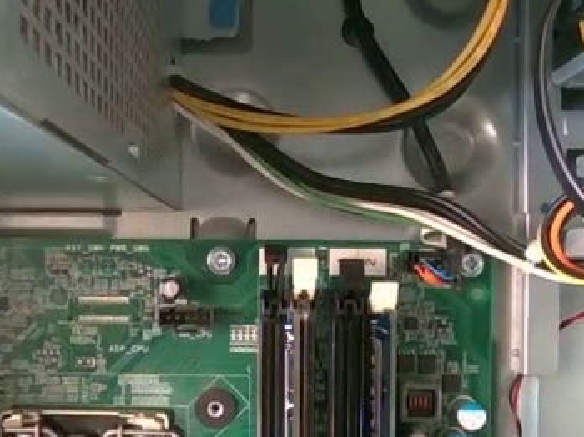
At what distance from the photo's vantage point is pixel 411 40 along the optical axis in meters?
0.210

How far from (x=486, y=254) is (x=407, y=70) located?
2.39 inches

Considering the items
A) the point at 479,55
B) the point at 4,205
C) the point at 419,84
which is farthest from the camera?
the point at 419,84

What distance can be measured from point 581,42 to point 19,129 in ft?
0.508

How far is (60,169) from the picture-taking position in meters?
0.114

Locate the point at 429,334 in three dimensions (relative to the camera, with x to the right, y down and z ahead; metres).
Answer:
(0.040, 0.034, 0.193)

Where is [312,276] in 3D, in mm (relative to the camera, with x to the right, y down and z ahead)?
(5, 16, 177)

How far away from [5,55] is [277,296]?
5.08 inches

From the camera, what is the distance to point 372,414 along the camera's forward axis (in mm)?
174

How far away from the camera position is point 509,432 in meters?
0.199

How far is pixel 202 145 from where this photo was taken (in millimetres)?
204

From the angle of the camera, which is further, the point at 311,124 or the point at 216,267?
the point at 216,267

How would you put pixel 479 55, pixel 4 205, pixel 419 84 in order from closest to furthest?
pixel 479 55 → pixel 4 205 → pixel 419 84

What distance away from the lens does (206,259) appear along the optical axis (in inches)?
7.59

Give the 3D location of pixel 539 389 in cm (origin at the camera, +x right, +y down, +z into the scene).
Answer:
(7.7, 5.3, 20.6)

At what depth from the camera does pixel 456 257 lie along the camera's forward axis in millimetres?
194

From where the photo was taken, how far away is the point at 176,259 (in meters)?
0.193

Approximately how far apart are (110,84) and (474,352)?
0.431 ft

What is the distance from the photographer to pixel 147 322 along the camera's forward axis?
0.625 ft

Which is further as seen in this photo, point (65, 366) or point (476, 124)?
point (476, 124)

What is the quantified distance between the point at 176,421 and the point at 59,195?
7.4 centimetres

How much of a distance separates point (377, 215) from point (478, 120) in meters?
0.047

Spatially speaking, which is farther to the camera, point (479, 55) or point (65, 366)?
point (65, 366)
